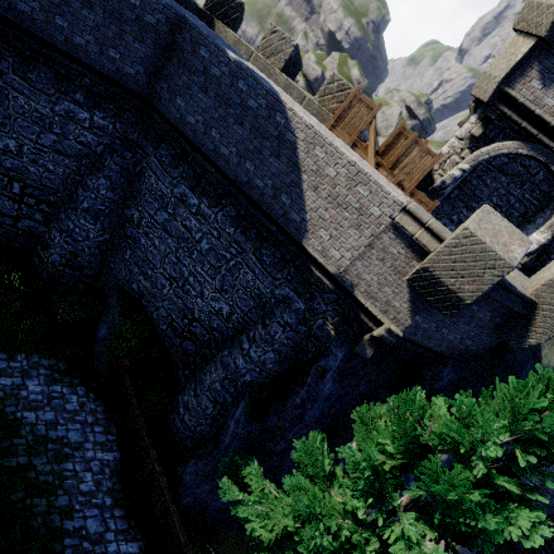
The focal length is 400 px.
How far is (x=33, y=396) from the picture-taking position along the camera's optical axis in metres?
11.5

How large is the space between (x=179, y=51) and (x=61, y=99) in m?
4.24

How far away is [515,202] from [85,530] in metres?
18.4

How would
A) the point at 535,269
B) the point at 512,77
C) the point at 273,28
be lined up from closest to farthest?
1. the point at 512,77
2. the point at 535,269
3. the point at 273,28

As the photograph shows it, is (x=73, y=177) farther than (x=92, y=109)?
Yes

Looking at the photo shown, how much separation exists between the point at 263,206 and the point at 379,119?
67.0 meters

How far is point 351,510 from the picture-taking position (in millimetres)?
7813

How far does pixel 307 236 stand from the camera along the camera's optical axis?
38.1 feet

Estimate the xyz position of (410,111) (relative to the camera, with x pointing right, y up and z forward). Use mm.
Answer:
(22034, 27646, 74096)

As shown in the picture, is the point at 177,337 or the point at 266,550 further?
the point at 177,337

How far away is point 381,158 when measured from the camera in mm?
14252

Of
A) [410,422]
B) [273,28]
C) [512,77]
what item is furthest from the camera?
[273,28]

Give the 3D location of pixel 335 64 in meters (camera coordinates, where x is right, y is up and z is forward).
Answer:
(8.16, 31.50, 64.66)

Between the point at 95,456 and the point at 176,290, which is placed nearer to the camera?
the point at 95,456

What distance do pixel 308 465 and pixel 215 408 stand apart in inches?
230

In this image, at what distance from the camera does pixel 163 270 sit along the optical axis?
14734 mm

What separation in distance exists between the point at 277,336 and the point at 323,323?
149 cm

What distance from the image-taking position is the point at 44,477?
9.69 meters

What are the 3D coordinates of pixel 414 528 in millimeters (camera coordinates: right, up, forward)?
(2209, -4125, 6627)

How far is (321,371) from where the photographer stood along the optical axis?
12.1 metres

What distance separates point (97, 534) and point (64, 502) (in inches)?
46.1

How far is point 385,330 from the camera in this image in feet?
36.3

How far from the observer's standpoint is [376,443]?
311 inches
